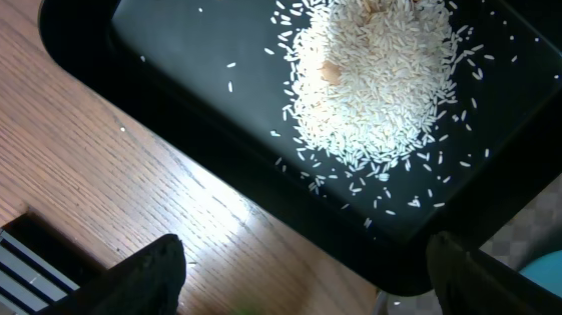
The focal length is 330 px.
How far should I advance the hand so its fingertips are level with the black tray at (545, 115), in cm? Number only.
11.5
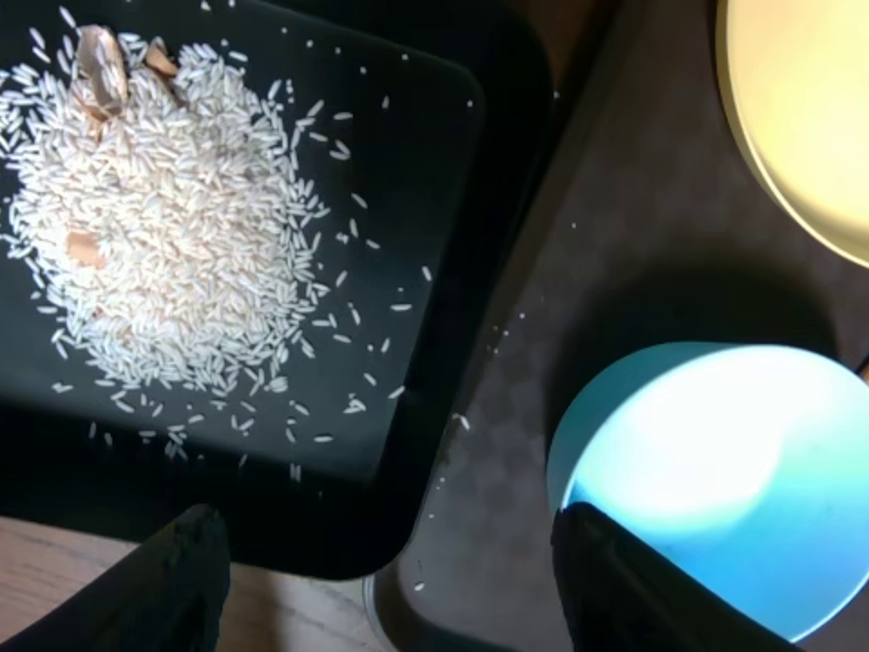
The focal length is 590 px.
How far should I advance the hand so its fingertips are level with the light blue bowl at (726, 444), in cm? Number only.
12.4
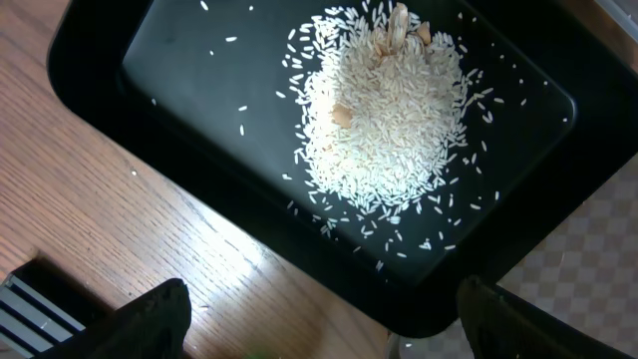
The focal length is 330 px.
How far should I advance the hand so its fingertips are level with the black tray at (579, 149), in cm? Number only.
10.9
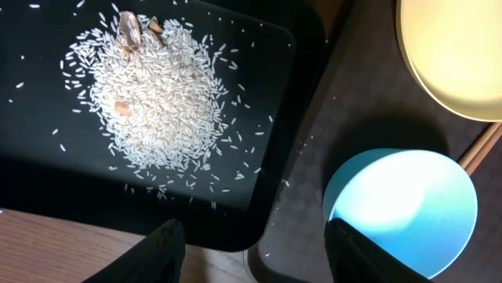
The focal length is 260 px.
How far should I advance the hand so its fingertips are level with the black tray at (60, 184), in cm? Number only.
10.3
